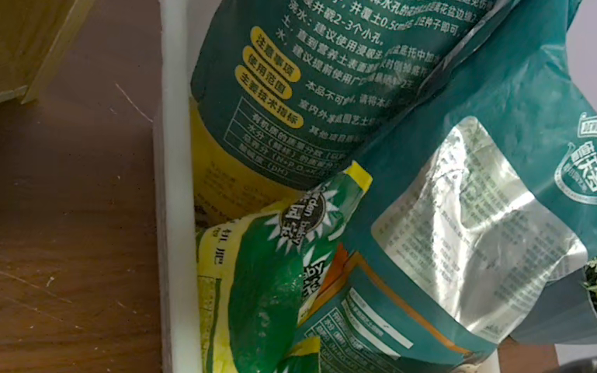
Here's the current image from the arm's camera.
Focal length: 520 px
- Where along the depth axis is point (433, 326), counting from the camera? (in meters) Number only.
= 0.291
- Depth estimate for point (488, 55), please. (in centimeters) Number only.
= 25.8
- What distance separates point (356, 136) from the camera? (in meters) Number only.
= 0.299
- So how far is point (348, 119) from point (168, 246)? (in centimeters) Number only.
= 11.2
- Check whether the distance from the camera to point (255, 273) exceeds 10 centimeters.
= yes
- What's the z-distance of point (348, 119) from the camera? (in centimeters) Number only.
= 29.0
